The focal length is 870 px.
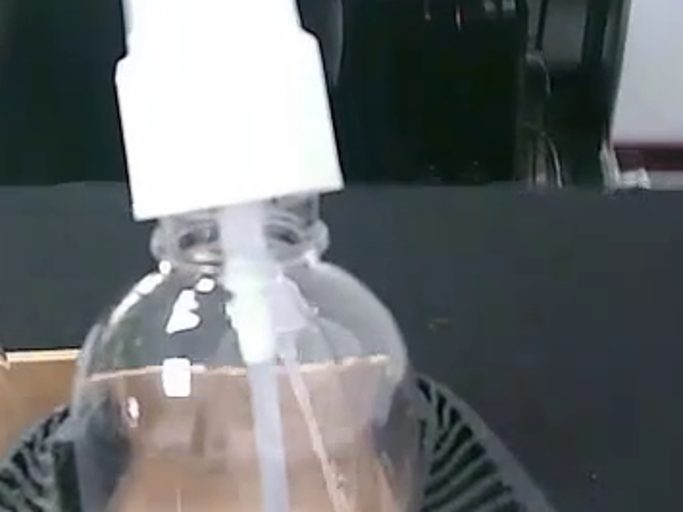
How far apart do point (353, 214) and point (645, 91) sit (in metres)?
1.567

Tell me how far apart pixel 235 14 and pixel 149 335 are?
0.137 ft

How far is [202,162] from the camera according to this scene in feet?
0.345

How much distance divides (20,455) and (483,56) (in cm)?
173.2

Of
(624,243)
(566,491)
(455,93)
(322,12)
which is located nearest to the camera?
(566,491)

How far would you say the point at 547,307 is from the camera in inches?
13.96

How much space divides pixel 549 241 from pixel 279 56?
0.977ft

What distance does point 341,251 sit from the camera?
0.395 meters

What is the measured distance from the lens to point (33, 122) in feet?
2.152

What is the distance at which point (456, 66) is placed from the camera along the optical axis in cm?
174.3

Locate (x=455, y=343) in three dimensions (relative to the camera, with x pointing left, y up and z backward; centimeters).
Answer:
(-4.4, -3.4, -34.3)

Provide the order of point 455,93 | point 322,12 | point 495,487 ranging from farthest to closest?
point 455,93, point 322,12, point 495,487

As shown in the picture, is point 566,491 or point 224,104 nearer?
point 224,104

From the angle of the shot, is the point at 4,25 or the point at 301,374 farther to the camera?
the point at 4,25

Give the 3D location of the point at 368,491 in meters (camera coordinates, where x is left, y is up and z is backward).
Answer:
(-0.003, -0.031, -0.114)

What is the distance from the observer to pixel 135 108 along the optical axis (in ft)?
0.356

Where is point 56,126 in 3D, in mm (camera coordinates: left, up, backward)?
(223, 102, -675)

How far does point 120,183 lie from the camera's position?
455 millimetres

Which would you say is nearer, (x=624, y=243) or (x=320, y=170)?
(x=320, y=170)

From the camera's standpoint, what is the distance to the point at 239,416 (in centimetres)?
10.9

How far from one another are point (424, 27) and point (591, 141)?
0.429 m

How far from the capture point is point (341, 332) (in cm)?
11.3

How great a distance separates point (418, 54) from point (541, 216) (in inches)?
53.56
